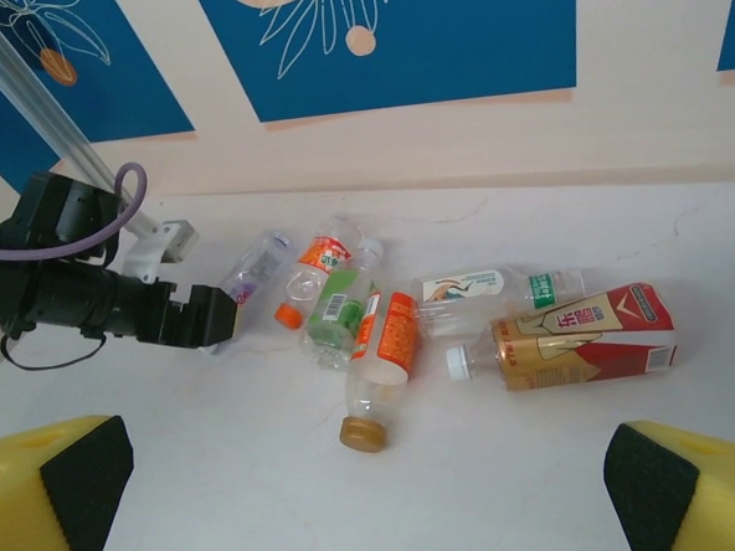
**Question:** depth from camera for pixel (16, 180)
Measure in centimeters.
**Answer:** 77 cm

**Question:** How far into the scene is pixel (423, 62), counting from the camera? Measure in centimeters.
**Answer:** 55 cm

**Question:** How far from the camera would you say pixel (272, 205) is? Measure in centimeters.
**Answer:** 77 cm

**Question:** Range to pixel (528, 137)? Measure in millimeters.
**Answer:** 581 mm

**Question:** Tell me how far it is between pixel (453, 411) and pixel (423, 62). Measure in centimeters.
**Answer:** 38 cm

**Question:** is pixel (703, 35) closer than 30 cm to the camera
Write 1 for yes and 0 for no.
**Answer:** 0

